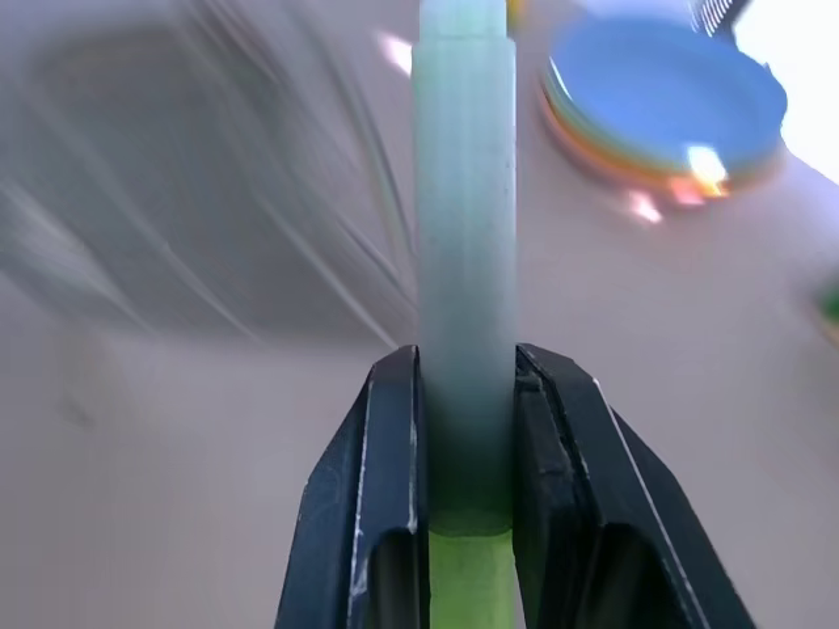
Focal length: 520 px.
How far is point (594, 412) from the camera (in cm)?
7.0
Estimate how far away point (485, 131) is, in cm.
7.5
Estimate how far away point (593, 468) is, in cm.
6.1
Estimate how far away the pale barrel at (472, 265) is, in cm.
8.0
